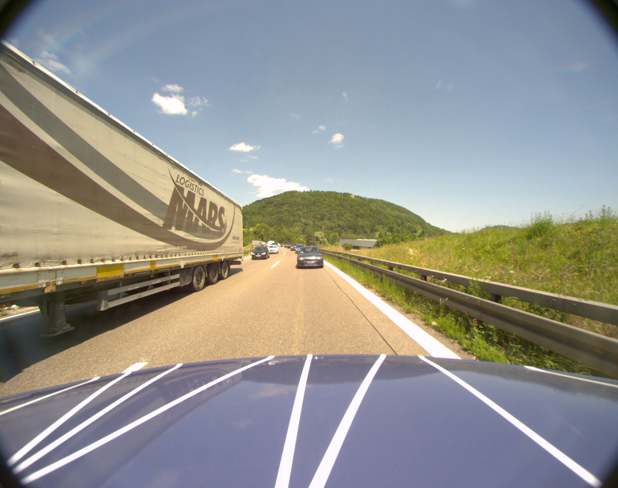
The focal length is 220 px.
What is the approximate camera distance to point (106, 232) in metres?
3.93

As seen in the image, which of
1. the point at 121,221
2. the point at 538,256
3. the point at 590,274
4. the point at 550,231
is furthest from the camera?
the point at 550,231

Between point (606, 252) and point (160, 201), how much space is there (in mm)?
12063

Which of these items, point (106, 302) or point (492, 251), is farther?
point (492, 251)

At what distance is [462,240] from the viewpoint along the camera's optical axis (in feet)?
41.2

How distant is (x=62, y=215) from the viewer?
3.20m

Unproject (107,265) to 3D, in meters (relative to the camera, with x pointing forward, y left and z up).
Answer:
(3.92, 3.66, -0.34)

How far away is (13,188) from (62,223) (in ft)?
2.14

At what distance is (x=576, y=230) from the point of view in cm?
788

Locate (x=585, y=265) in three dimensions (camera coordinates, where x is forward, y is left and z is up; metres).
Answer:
(6.16, -7.81, -0.53)

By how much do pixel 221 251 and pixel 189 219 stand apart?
298 centimetres

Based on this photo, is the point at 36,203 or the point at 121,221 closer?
the point at 36,203

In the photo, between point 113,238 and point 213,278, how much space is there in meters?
5.14

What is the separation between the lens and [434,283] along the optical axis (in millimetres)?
4576

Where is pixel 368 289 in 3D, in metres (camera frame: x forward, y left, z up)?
(7.28, -1.97, -1.45)

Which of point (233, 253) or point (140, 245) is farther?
point (233, 253)

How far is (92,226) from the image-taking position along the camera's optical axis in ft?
12.0

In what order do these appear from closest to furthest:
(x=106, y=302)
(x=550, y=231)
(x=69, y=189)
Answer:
(x=69, y=189)
(x=106, y=302)
(x=550, y=231)

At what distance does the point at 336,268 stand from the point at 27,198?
12.4 m

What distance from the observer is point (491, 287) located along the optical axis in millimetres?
3444

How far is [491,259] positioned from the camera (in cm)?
932

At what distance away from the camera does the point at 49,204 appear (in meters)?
3.04

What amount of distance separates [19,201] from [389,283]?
23.6 ft
